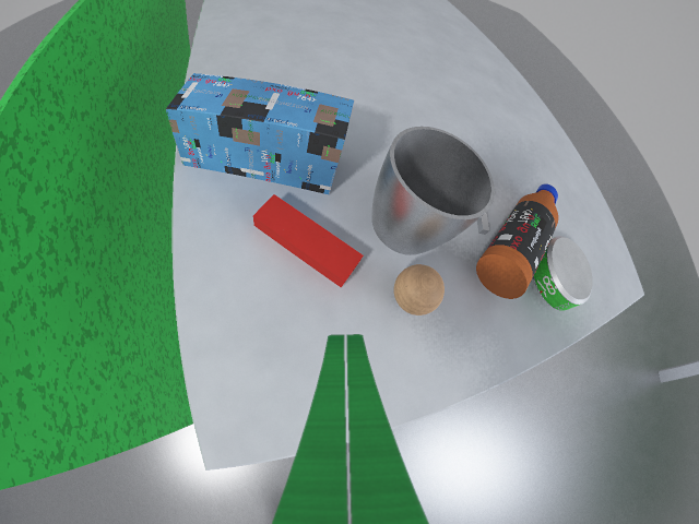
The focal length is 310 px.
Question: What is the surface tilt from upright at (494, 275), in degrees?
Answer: approx. 0°

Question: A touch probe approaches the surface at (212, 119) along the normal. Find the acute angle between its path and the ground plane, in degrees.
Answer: approx. 1°

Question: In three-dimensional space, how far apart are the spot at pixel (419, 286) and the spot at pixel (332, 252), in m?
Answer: approx. 0.076 meters

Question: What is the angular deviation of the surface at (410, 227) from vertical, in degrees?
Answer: approx. 4°

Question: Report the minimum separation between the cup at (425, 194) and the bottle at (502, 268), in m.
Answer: approx. 0.036 meters

